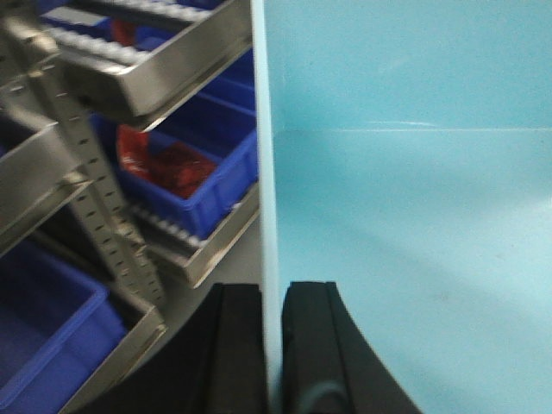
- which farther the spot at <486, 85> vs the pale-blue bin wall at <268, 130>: spot at <486, 85>
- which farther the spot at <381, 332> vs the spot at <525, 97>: spot at <525, 97>
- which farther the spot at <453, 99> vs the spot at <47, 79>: spot at <47, 79>
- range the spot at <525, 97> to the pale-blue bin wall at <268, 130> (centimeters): 18
